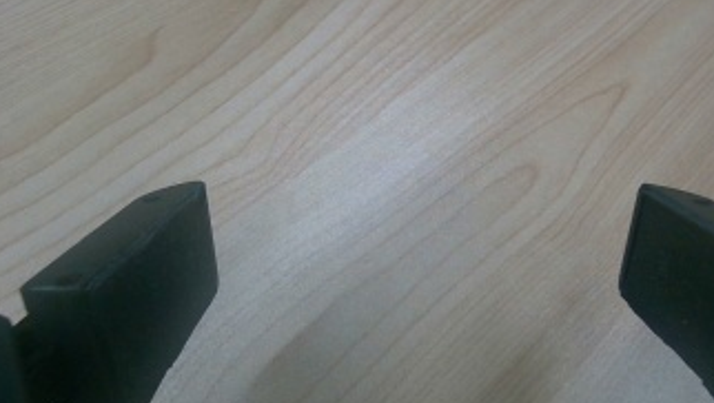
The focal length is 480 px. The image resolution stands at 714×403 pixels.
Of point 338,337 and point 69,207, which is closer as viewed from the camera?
point 338,337

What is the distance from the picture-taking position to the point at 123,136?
0.156 meters

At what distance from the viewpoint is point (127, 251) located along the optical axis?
0.072 meters

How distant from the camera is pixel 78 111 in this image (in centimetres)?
16.2

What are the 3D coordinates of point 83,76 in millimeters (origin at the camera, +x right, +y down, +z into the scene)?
(-93, -42, 171)

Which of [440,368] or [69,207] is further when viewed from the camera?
[69,207]

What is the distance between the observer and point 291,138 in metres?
0.152

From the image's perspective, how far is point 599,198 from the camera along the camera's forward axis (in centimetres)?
13.6

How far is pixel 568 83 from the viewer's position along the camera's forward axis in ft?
0.523

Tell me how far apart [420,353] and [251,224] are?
0.058 m

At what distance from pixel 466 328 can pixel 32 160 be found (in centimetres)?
13.8

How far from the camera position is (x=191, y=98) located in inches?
6.42

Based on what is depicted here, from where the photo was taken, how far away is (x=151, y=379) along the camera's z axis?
0.249 ft

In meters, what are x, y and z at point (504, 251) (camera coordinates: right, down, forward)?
(0.040, 0.014, 0.128)

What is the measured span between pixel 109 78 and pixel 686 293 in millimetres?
176

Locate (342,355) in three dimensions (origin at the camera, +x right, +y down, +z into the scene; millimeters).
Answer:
(-3, 38, 116)

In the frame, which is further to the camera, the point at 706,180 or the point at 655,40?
the point at 655,40

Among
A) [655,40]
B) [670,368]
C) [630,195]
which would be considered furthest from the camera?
[655,40]

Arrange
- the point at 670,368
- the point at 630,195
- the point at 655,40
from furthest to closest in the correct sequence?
the point at 655,40
the point at 630,195
the point at 670,368

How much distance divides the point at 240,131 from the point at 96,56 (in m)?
0.065

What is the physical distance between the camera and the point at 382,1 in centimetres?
18.5

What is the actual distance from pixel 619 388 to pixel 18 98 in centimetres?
19.9
